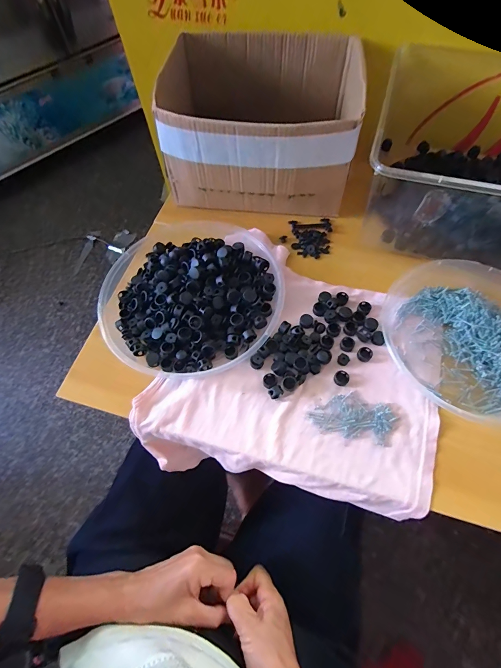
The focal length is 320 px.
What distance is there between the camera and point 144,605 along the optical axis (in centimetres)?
32.3

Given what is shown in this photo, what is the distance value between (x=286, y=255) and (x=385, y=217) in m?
0.161

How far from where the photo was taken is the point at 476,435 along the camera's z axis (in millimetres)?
351

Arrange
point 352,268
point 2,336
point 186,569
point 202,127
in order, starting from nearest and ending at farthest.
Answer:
point 186,569 < point 202,127 < point 352,268 < point 2,336

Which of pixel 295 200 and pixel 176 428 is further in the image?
pixel 295 200

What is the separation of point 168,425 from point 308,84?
1.880ft

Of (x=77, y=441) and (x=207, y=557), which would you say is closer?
(x=207, y=557)

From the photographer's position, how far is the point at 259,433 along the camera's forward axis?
35.9 centimetres

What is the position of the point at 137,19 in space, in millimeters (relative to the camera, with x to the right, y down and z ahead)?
(-186, -517, 524)

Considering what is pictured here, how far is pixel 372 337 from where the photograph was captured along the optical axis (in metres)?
0.400

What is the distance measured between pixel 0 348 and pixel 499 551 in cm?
145.2

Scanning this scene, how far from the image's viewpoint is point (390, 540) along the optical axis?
0.715 meters

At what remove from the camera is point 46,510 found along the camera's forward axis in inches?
31.58

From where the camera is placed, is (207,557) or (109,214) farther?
(109,214)

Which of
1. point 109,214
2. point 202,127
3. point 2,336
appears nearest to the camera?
point 202,127

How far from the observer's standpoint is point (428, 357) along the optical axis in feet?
1.264

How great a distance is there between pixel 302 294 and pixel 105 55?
1404mm

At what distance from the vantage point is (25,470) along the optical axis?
0.840 m

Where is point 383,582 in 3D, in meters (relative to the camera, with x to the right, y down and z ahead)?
(0.290, 0.541, 0.693)

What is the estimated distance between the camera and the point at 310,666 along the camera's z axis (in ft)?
1.198

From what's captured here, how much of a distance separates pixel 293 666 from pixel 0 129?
64.18 inches

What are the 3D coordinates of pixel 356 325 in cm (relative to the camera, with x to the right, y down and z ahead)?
(13.5, -1.1, 40.5)

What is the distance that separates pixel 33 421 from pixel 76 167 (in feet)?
3.332
